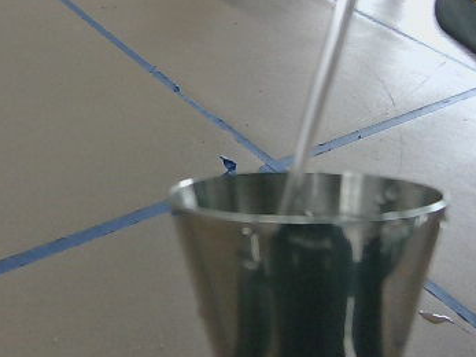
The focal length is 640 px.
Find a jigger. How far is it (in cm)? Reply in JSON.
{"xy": [309, 291], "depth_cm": 16.8}
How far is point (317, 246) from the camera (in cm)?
16.5
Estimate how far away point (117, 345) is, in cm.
33.6
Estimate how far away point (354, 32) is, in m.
0.845
